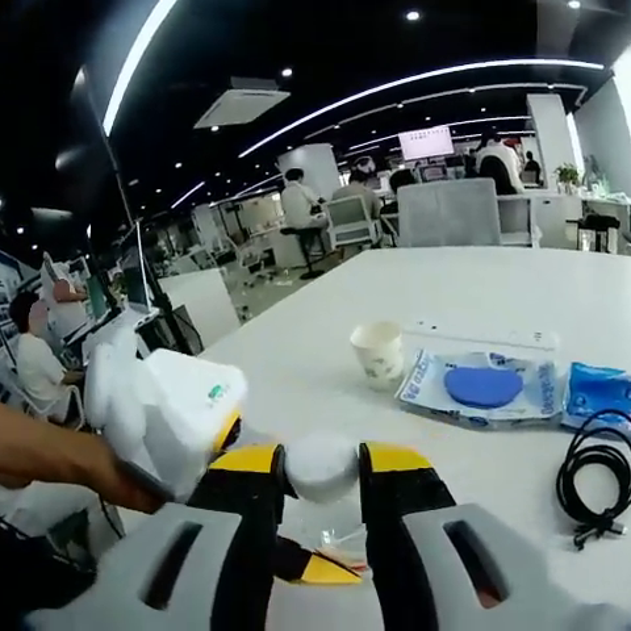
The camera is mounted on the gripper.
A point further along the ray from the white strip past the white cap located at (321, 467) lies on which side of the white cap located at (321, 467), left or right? Left
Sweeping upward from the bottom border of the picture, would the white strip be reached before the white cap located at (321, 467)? No
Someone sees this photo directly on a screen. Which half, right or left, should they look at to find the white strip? Right
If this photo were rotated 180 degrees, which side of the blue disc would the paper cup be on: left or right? Right
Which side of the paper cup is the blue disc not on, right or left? Left
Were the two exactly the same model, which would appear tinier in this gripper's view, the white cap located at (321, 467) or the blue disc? The blue disc
